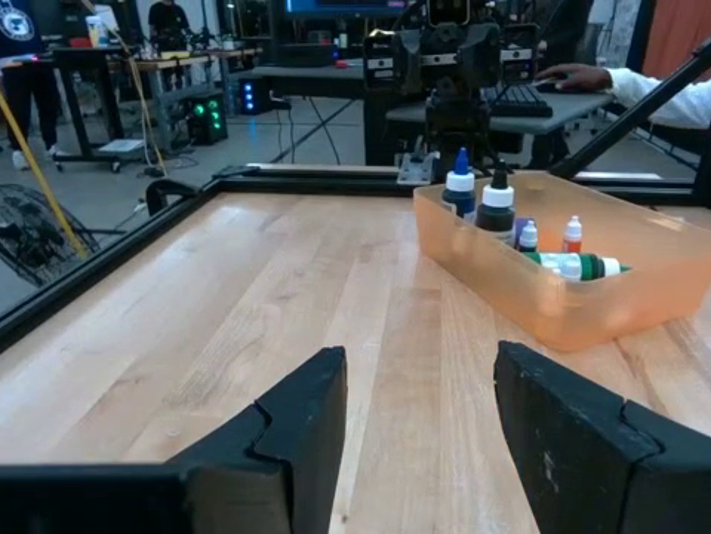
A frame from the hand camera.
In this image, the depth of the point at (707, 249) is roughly 405 mm.
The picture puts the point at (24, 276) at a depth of 1959 mm.
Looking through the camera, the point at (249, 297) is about 468 mm away.
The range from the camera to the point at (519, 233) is 496 mm.
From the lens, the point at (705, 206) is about 657 mm away.
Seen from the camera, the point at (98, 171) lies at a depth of 4123 mm.
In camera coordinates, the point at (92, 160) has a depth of 4277 mm.
